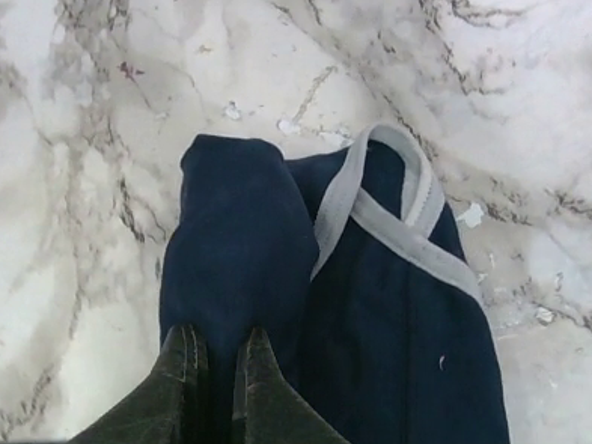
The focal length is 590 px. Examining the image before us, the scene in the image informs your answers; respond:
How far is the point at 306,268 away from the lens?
154 millimetres

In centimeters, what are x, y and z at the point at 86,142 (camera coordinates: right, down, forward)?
(-8.5, -3.2, 23.7)

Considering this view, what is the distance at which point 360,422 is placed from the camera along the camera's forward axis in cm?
14.8

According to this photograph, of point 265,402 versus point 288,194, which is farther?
point 288,194

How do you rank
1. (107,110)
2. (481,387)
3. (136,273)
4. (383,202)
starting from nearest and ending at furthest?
(481,387), (383,202), (136,273), (107,110)

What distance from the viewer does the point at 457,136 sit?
0.628ft

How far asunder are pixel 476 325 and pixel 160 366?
0.09 meters

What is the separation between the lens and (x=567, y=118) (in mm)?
184

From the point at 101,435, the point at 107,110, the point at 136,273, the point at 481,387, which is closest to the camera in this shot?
the point at 101,435

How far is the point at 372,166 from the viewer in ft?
0.61

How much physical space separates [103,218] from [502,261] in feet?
0.45

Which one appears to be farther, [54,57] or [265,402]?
[54,57]

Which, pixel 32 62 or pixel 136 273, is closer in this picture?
pixel 136 273

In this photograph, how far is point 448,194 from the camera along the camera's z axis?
0.599 ft

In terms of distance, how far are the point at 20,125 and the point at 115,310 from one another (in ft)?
0.36

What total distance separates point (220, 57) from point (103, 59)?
5.9cm

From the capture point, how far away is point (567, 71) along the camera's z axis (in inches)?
7.54

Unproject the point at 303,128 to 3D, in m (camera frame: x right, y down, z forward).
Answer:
(0.002, -0.032, 0.209)

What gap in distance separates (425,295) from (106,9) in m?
0.20

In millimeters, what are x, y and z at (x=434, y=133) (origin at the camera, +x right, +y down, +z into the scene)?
(44, -28, 194)

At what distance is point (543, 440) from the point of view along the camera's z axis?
0.14 metres

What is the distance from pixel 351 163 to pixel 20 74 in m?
0.18

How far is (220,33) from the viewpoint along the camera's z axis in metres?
0.24
